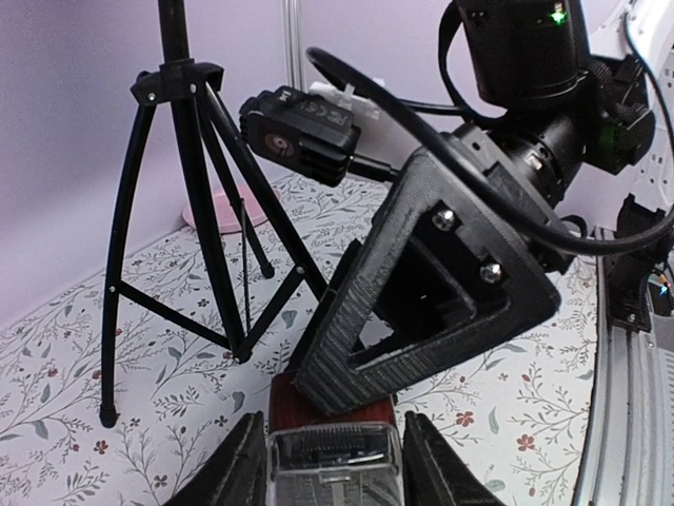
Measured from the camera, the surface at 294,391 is 10.4 cm away.
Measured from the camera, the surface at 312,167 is 15.8 cm away.
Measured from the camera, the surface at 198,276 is 51.4 cm away.
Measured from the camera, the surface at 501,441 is 26.4 cm away.
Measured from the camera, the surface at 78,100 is 44.9 cm away.
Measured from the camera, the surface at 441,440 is 7.5 cm away.
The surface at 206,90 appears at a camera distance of 21.5 cm.
